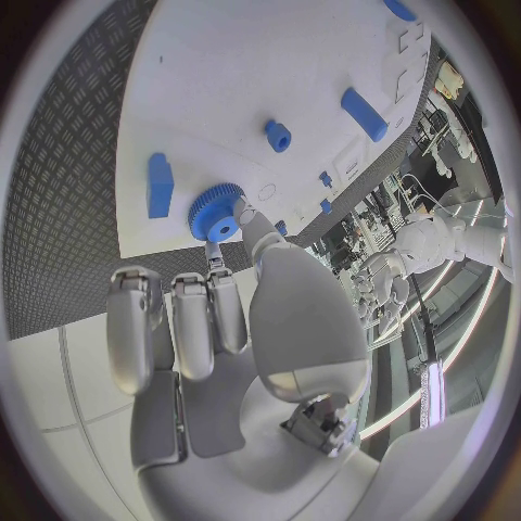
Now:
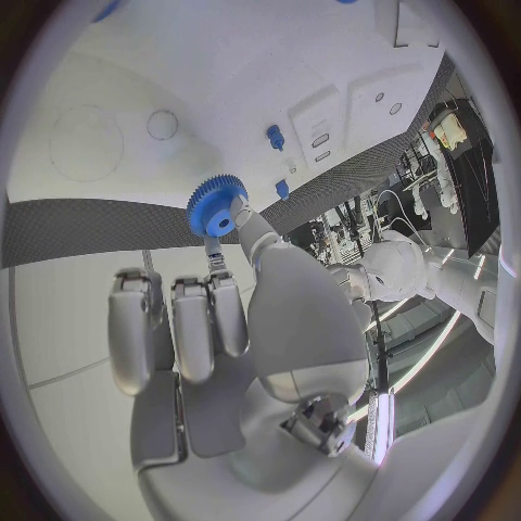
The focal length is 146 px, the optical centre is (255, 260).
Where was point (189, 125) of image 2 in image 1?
[279, 187]
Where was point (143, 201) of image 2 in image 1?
[238, 239]
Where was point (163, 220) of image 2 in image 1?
[243, 250]
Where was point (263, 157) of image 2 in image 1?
[315, 190]
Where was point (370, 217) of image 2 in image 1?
[397, 193]
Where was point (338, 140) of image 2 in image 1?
[361, 160]
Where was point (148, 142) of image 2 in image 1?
[255, 202]
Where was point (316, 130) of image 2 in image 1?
[348, 163]
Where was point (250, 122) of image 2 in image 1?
[311, 174]
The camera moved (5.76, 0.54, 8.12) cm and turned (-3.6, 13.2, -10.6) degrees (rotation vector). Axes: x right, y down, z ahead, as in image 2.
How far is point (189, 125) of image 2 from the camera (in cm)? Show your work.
Match in image 1: (279, 187)
Lens distortion: too large to triangulate
Estimated depth ≈ 9.0 cm
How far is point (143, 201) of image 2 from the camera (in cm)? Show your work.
Match in image 1: (238, 239)
Lens distortion: too large to triangulate
Estimated depth ≈ 13.5 cm
